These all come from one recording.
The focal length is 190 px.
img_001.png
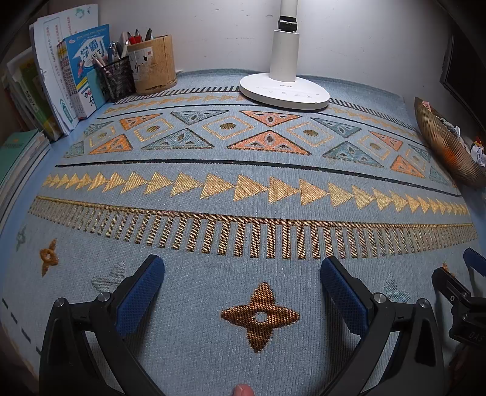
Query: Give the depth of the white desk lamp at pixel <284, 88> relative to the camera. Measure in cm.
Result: 27 centimeters
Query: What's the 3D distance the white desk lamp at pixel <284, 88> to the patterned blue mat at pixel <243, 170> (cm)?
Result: 20 centimeters
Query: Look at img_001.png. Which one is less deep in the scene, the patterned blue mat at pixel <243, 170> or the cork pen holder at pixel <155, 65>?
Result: the patterned blue mat
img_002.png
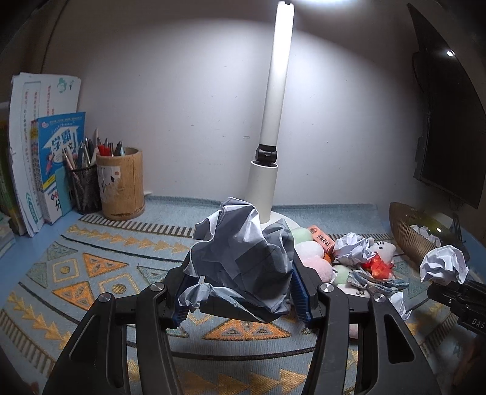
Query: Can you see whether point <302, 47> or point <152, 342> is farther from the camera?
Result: point <302, 47>
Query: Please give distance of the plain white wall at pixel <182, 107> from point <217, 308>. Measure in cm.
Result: 35 centimeters
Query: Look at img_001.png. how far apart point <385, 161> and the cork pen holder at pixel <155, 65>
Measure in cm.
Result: 43 centimeters
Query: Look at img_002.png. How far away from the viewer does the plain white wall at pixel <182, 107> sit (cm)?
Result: 31 centimeters
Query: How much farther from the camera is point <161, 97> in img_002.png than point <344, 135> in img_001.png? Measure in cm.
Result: 9 centimeters
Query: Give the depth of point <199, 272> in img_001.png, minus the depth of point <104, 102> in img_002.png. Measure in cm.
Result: -17 centimeters
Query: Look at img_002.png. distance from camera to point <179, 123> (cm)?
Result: 33 centimeters
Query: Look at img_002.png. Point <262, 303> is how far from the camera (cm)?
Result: 9 centimeters
